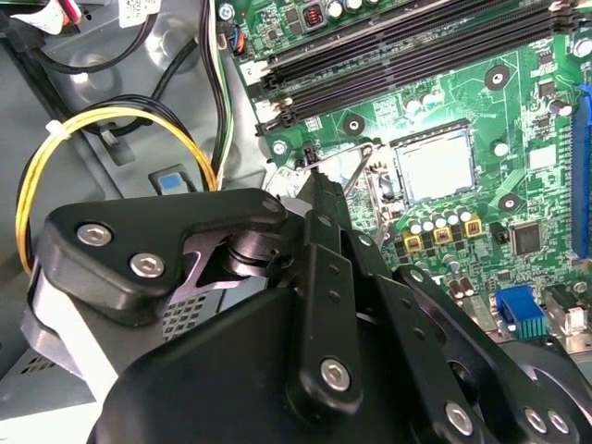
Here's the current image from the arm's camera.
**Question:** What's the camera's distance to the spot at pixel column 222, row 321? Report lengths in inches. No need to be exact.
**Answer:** 3 inches

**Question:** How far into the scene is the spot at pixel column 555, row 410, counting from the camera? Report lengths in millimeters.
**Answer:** 85 millimeters

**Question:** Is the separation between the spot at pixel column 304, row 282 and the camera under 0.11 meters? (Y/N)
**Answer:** Y

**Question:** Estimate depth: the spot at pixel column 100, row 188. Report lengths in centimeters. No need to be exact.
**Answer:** 23 centimeters

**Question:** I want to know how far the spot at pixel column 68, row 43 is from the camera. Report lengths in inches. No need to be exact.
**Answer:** 8 inches

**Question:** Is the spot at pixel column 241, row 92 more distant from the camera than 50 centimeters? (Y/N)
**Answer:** N

